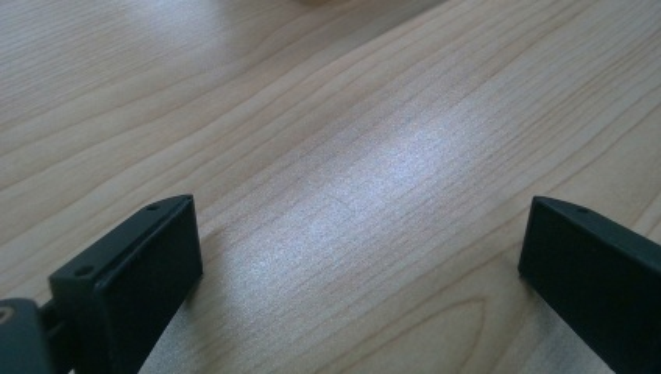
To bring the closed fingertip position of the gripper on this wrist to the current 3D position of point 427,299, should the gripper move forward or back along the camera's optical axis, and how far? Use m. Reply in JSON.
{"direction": "back", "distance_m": 0.019}

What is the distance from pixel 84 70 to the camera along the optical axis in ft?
0.435

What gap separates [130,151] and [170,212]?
0.058m

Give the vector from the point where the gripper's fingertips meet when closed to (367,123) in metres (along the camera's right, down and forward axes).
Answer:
(0.003, -0.030, 0.007)

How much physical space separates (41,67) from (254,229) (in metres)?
0.114

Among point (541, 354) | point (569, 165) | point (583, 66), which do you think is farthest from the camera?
point (583, 66)

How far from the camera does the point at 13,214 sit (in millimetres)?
106

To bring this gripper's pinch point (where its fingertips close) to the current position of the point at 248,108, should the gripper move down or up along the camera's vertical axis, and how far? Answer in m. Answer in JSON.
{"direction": "up", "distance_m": 0.036}

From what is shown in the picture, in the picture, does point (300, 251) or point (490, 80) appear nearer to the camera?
point (300, 251)

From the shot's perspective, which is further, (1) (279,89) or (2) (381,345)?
(1) (279,89)

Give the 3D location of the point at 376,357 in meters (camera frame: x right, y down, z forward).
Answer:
(0.012, 0.044, 0.088)

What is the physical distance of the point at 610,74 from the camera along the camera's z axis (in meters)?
0.131

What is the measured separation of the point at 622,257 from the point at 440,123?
0.070 m

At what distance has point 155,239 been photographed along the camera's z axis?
0.066 metres

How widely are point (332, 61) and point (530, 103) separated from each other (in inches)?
3.01

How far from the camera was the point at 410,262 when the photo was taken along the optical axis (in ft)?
0.324

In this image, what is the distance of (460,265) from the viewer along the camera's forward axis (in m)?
0.098

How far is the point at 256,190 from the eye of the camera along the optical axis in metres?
0.109

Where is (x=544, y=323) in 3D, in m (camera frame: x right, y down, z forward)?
(0.058, 0.037, 0.091)

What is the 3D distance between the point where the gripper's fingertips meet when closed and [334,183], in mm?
13

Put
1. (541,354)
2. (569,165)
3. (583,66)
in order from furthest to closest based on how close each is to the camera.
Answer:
(583,66), (569,165), (541,354)

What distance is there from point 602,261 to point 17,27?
0.716 feet

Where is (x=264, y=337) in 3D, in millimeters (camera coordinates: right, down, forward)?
(-18, 40, 90)

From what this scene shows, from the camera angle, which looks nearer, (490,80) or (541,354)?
(541,354)

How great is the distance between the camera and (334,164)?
0.114 metres

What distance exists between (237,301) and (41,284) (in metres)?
0.057

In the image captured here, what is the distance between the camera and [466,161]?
11.4 centimetres
